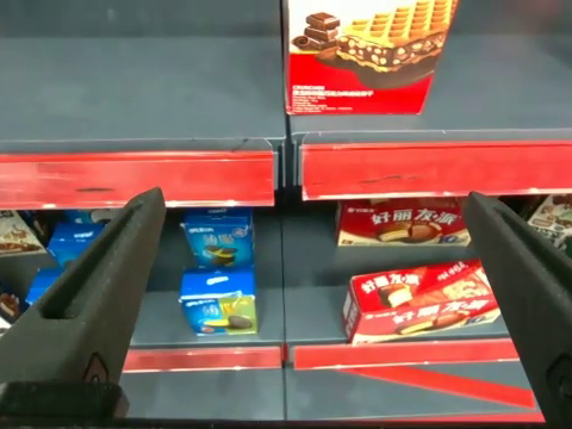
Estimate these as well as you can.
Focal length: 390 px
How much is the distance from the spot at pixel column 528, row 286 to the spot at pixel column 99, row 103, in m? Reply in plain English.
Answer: I'd say 0.313 m.
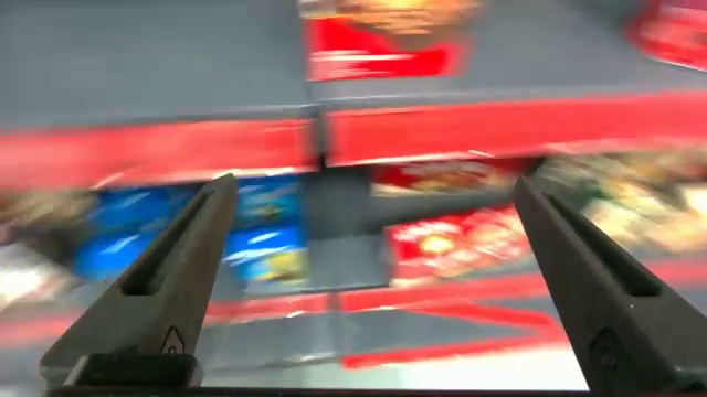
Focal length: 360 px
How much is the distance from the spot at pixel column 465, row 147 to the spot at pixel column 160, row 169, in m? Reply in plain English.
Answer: I'd say 0.230 m.
